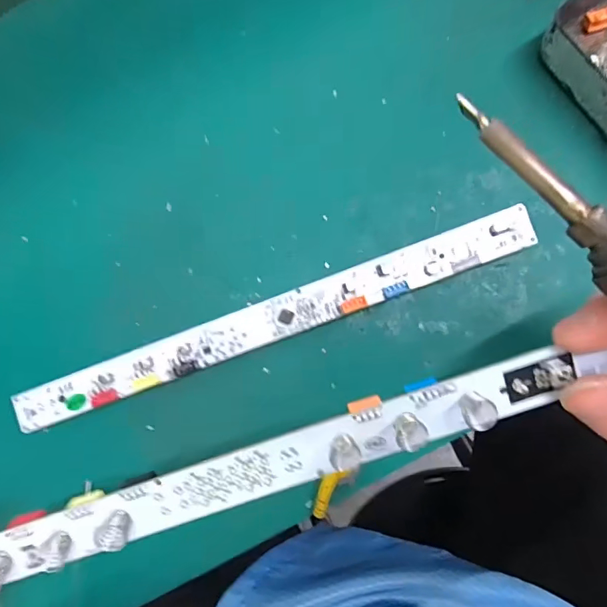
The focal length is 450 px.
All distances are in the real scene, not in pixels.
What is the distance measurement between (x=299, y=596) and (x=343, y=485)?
24.8 cm

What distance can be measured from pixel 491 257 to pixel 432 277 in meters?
0.031

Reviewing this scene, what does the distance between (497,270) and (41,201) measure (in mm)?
262

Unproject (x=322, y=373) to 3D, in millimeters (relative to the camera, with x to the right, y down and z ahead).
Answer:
(10, 38, 247)

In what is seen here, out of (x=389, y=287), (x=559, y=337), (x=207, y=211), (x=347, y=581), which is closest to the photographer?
(x=559, y=337)

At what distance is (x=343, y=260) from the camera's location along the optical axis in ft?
0.826

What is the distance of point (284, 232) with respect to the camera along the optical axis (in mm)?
256

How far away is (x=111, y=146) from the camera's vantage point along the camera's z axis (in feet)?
0.885

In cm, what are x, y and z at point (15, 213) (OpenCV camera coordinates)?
(-17.1, -5.3, 26.8)

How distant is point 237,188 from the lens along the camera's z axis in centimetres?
26.2

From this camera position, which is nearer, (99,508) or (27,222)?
(99,508)

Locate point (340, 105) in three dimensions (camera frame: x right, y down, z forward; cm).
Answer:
(2.1, -11.1, 26.0)

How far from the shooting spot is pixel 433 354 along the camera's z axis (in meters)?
0.240

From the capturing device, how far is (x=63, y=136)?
271 mm

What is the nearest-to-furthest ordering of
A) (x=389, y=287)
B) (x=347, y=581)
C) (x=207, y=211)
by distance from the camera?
(x=389, y=287) → (x=207, y=211) → (x=347, y=581)

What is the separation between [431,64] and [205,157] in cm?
13.6

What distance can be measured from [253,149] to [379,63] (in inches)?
3.37

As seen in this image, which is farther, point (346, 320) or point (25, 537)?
point (346, 320)

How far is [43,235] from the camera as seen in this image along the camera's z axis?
26.8 centimetres

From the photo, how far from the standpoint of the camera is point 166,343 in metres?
0.244

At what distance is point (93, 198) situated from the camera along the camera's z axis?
0.267 meters

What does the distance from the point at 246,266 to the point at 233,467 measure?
0.119 m

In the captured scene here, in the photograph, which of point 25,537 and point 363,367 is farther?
point 363,367
